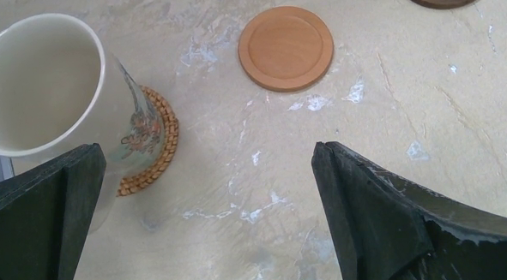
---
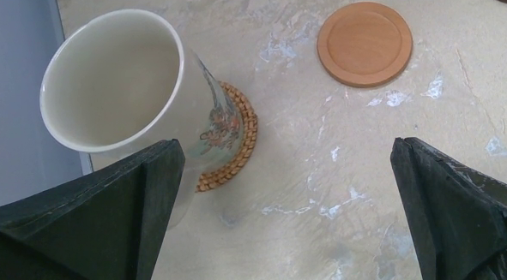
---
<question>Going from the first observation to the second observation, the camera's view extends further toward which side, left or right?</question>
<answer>left</answer>
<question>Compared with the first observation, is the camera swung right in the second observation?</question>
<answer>no</answer>
